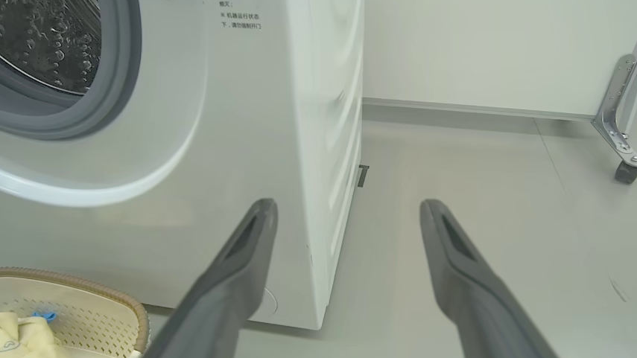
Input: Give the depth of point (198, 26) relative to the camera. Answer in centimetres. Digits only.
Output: 29
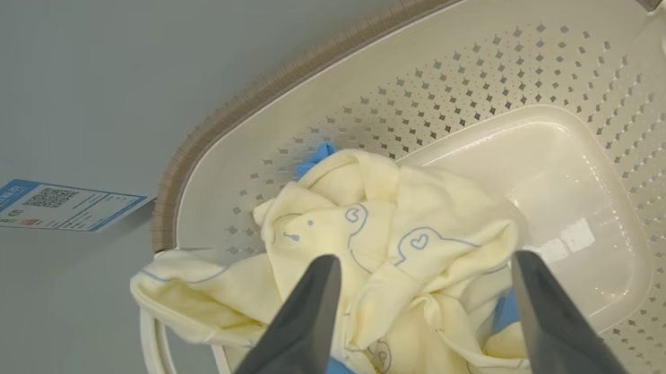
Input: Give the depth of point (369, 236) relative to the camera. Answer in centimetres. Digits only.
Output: 24
